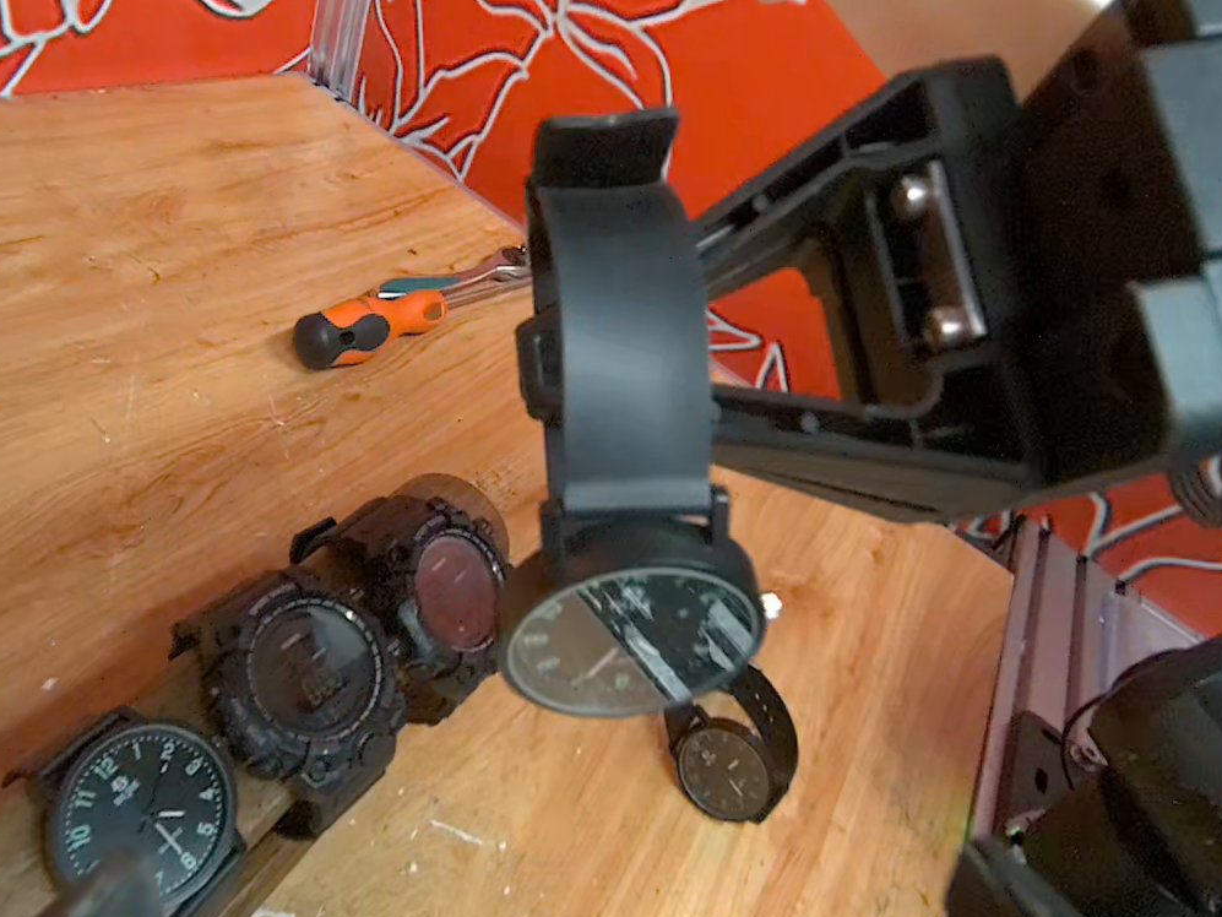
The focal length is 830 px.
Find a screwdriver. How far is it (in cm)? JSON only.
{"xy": [405, 305], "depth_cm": 56.3}
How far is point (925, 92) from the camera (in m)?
0.161
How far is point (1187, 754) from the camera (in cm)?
30.7
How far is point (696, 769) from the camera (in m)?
0.378
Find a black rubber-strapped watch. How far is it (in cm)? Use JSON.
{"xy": [732, 760], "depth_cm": 36.9}
